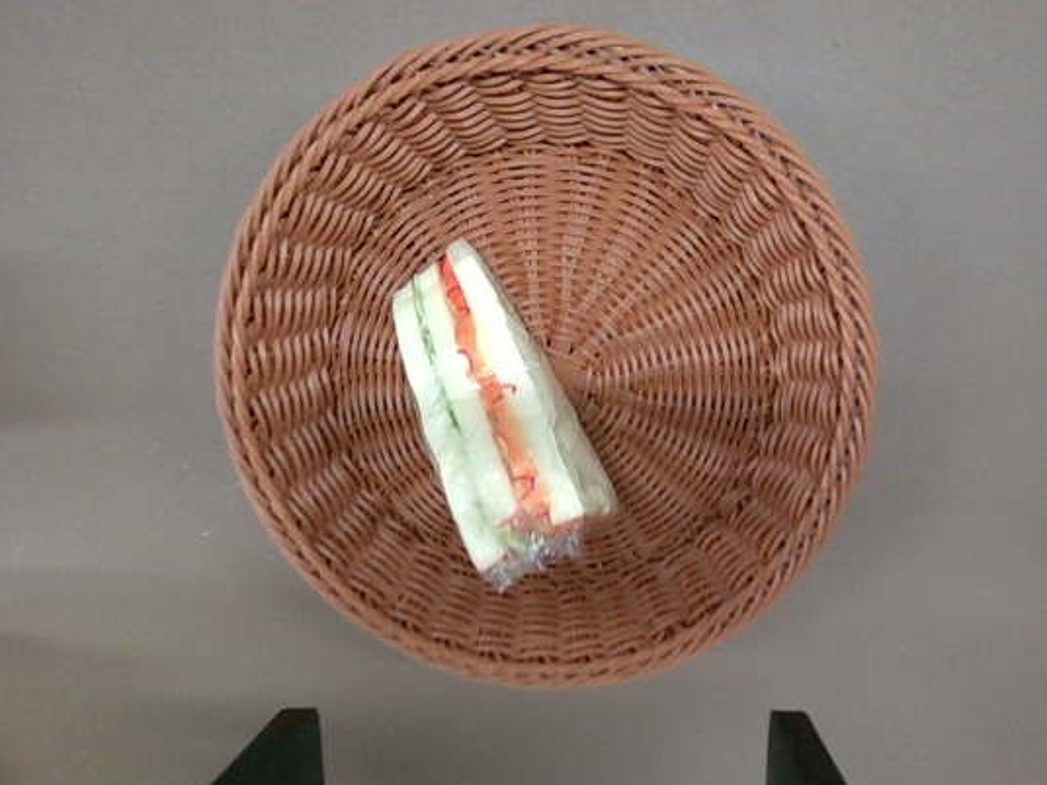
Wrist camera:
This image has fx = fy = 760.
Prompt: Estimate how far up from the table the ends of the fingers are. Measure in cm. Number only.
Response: 24.5

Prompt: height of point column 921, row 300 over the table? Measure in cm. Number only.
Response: 0.0

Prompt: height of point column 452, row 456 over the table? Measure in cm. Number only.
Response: 10.3

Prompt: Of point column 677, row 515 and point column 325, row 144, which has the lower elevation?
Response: point column 677, row 515

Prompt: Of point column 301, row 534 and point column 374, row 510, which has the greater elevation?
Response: point column 301, row 534

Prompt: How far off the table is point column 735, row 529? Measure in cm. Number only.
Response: 2.8

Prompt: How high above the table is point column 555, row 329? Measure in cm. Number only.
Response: 2.0

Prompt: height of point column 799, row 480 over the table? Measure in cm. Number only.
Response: 4.6

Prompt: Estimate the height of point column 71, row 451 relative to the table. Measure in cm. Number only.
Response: 0.0

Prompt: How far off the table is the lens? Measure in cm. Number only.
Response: 38.8

